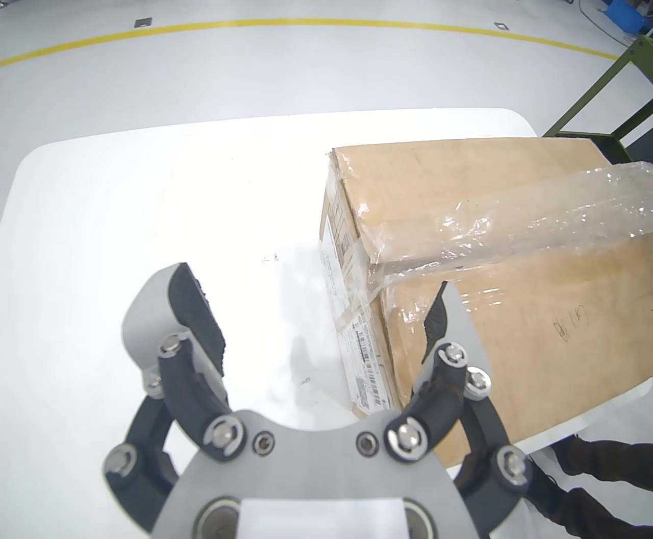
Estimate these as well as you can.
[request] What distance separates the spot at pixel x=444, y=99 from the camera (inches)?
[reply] roughly 57.5 inches
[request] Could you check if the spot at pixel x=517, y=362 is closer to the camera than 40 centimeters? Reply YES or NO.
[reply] YES
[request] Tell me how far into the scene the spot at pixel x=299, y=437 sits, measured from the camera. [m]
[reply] roughly 0.060 meters
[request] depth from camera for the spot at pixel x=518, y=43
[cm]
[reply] roughly 186.7 centimeters
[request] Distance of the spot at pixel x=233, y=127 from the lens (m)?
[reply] roughly 0.419 meters
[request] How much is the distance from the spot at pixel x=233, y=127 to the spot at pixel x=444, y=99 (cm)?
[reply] roughly 162.9 centimeters
